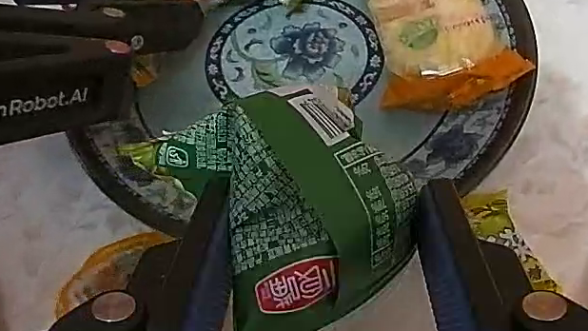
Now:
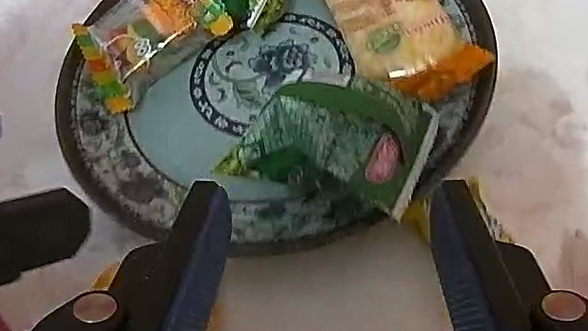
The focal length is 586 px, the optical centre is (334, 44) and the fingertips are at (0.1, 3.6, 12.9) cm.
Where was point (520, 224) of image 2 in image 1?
[545, 246]
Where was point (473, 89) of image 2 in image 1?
[509, 97]
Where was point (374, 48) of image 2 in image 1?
[408, 42]
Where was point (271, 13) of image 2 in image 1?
out of view
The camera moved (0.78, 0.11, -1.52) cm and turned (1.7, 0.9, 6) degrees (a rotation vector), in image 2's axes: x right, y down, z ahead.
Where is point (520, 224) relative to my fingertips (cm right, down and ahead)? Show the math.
Match in image 1: (545, 246)
Lens distortion: too large to triangulate
Estimated depth ≈ 18.3 cm
Right of the camera ≈ 6.2 cm
Down from the camera ≈ 6.1 cm
Offset = (right, down, depth) − fingertips = (6.2, 6.1, 18.3) − (0.1, 3.6, 12.9) = (6.1, 2.5, 5.4) cm
Between the fingers? no
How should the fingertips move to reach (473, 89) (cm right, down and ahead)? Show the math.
Match in image 1: (509, 97)
Lens distortion: too large to triangulate
Estimated depth ≈ 20.6 cm
Right of the camera = (x − centre x) × depth ÷ focal length = (473 − 334) × 20.6 ÷ 586 = 4.9 cm
Down from the camera = (y − centre y) × depth ÷ focal length = (89 − 44) × 20.6 ÷ 586 = 1.6 cm
Offset = (right, down, depth) − fingertips = (4.9, 1.6, 20.6) − (0.1, 3.6, 12.9) = (4.8, -2.0, 7.7) cm
Between the fingers? no
